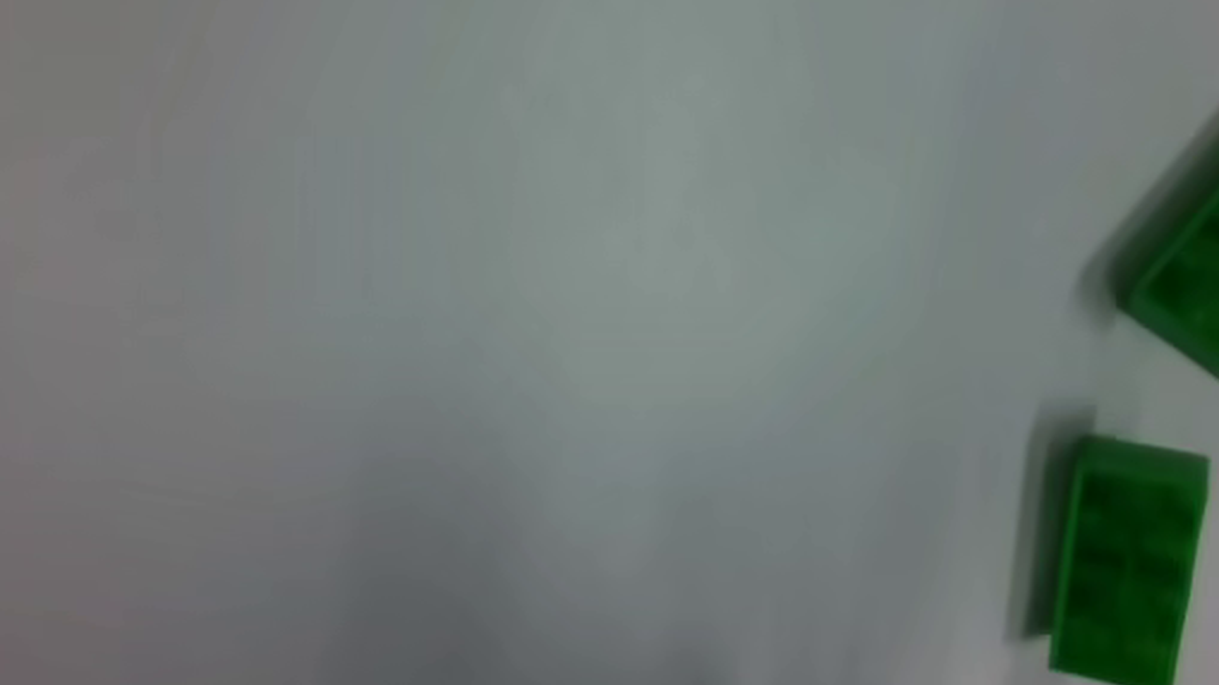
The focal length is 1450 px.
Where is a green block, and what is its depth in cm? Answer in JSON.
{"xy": [1136, 496], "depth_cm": 18.6}
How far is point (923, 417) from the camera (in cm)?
17.4
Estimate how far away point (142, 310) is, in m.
0.122
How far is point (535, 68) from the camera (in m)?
0.133
